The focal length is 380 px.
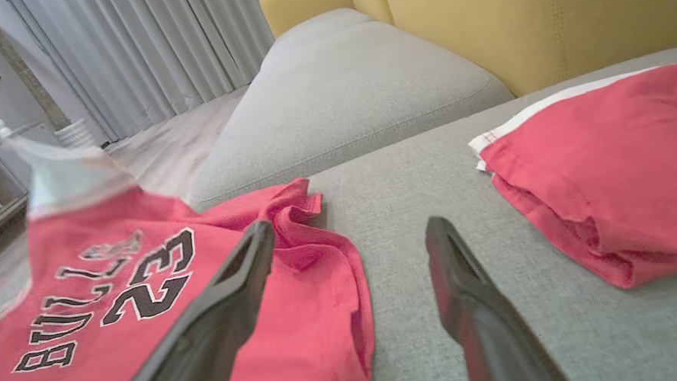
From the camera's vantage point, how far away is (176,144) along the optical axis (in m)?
2.651

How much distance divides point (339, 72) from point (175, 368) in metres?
0.803

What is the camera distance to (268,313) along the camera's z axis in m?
0.220

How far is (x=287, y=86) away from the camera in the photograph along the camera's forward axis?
883mm

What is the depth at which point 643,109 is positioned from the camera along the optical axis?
0.206 metres

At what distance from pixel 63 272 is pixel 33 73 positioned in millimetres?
3397

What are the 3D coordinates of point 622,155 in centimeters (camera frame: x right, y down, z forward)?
(14.3, -1.8, 18.5)

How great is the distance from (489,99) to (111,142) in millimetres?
4036

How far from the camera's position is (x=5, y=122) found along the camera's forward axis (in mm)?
2733

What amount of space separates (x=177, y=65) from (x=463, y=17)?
3391mm

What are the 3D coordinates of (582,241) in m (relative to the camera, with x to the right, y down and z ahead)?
(0.119, 0.025, 0.180)

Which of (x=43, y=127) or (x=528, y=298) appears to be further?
(x=43, y=127)

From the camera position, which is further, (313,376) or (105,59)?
(105,59)

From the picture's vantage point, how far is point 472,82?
22.45 inches

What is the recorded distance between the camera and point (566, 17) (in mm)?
464

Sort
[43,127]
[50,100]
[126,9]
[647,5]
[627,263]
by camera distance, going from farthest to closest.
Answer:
[126,9] > [50,100] > [43,127] > [647,5] > [627,263]

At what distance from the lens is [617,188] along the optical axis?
0.172 meters

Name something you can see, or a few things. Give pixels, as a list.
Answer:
- jersey [162,324]
